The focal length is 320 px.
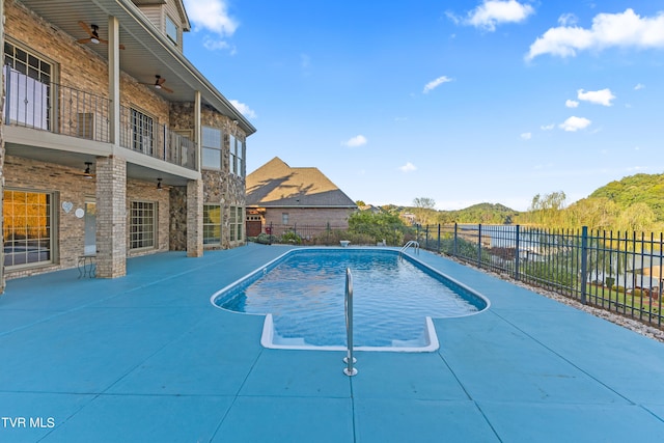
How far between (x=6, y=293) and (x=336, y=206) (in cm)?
1827

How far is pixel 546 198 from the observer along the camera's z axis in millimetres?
13117

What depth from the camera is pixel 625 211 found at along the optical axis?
1204 cm

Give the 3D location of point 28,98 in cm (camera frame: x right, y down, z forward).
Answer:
(-724, -295, 767)

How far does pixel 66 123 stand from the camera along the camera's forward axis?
8.62 metres

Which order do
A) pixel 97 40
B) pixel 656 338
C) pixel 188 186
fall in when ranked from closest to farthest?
pixel 656 338
pixel 97 40
pixel 188 186

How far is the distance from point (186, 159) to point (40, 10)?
591cm

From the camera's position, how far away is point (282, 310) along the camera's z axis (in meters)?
6.52

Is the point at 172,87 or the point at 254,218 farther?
the point at 254,218

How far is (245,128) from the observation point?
17.6m

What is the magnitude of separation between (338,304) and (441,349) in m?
3.24

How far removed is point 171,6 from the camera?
514 inches

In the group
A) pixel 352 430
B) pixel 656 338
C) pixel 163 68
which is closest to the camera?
pixel 352 430

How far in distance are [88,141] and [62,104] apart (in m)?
2.20

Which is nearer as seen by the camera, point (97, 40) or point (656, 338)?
point (656, 338)

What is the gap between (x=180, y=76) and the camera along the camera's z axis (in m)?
10.9

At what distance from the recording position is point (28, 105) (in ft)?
25.2

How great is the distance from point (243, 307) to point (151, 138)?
368 inches

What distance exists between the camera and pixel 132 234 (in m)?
12.6

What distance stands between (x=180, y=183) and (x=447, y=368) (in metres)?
12.8

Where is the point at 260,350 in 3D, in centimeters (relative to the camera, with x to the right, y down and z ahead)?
(-87, 157, 391)

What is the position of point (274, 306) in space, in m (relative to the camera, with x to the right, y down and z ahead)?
(-1.22, 1.81, 6.82)

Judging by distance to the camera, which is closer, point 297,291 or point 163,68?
point 297,291
